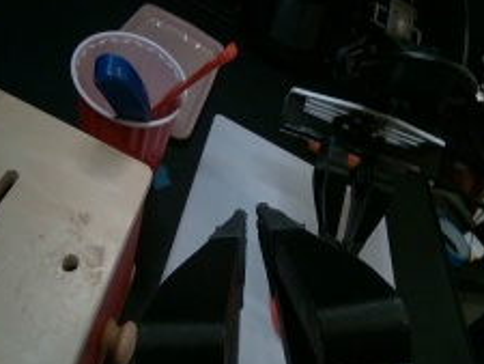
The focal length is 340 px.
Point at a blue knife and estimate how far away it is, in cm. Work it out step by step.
Position in the image: (123, 82)
Endpoints: (102, 56), (145, 121)
Size in the image = √((145 - 102)² + (121 - 56)²) = 78 px
Real size ≈ 5.4 cm
Depth = focal length · real size / size in the image = 340 · 5.4 / 78 = 23.5 cm
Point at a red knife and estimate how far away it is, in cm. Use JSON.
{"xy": [207, 70], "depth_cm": 24.6}
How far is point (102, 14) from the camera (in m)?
0.501
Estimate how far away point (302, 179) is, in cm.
45.0
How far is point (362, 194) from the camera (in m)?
0.280
